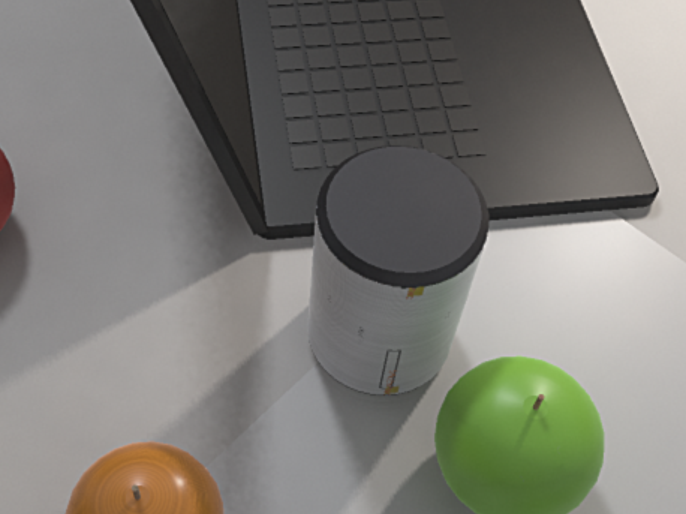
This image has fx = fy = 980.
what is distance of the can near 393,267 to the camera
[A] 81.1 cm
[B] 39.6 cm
B
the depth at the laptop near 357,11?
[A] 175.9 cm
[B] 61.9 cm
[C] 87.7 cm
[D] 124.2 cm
B
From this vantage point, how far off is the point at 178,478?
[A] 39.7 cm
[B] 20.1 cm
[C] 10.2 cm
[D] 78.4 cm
A
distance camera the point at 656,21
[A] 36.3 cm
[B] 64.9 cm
B
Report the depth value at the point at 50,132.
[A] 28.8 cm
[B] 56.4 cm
B
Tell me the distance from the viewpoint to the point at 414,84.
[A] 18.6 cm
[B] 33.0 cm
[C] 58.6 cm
C
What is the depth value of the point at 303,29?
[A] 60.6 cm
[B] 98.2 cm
A
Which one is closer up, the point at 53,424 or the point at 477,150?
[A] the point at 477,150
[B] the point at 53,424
B
